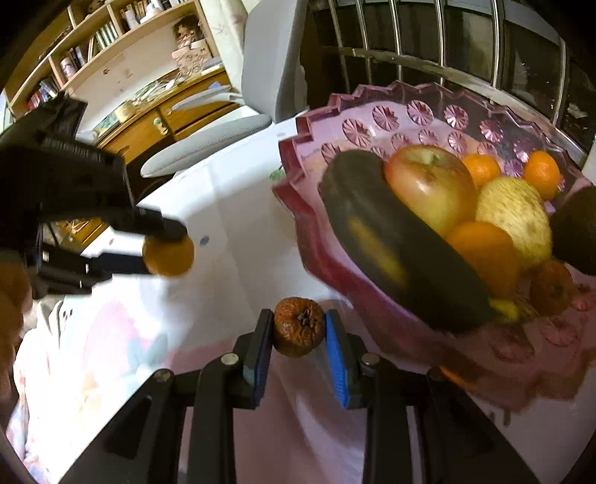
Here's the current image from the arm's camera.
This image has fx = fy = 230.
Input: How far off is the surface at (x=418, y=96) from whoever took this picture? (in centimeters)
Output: The surface at (x=418, y=96) sits about 16.7 centimeters away.
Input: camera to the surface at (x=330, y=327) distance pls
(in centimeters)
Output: 10.5 centimeters, roughly.
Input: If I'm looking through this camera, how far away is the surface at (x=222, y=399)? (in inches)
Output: The depth is 2.2 inches.
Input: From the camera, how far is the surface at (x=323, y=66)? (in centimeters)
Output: I'd estimate 55.8 centimeters.
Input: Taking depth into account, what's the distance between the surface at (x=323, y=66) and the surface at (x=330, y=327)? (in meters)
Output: Around 0.807 meters, point to point.
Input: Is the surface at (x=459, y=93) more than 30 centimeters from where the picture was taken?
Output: No.
